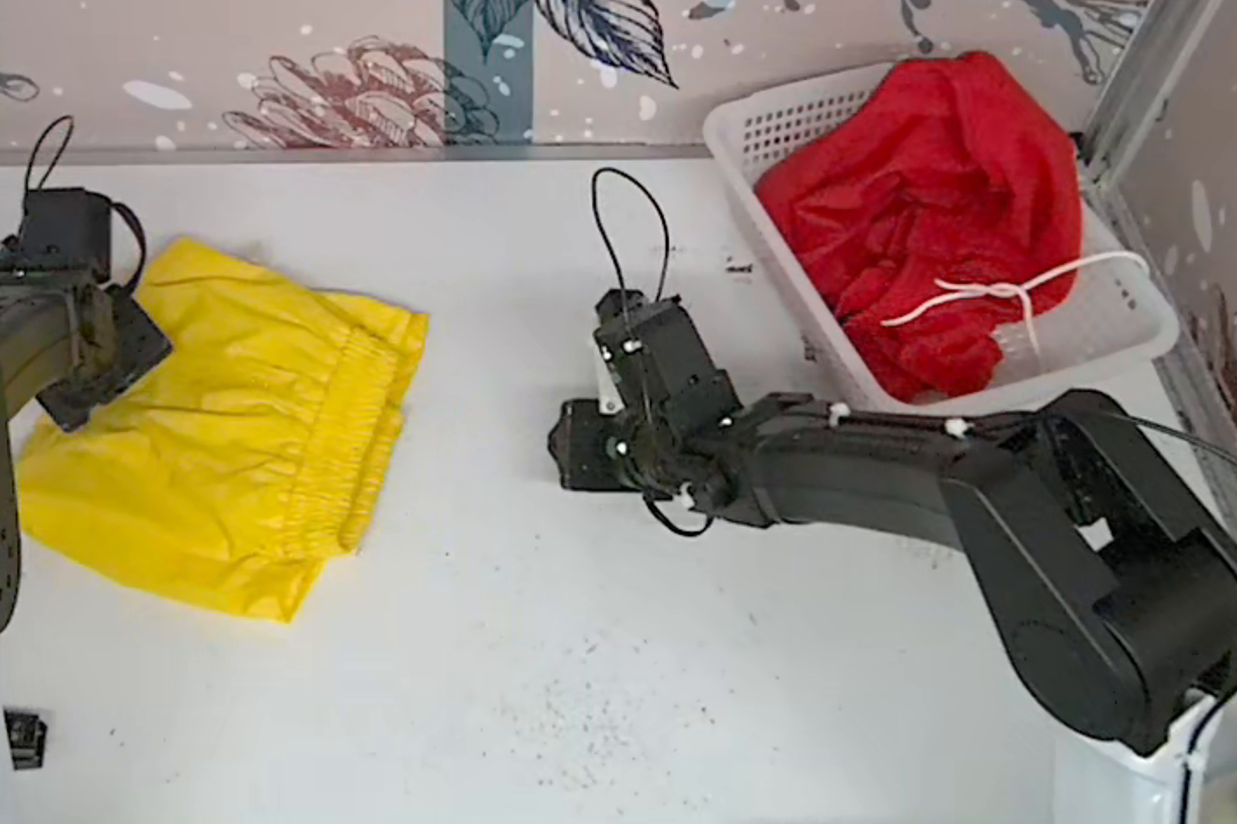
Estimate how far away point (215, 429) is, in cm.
99.1
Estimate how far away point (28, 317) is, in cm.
72.2
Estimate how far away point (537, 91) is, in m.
1.256
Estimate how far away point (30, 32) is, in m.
1.190
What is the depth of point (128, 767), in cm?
86.6
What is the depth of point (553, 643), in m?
0.918
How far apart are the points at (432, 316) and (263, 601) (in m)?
0.312
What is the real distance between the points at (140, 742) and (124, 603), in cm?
10.5
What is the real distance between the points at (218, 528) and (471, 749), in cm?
24.4
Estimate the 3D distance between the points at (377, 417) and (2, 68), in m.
0.525
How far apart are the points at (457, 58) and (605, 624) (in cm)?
55.6
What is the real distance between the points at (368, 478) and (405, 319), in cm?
14.9
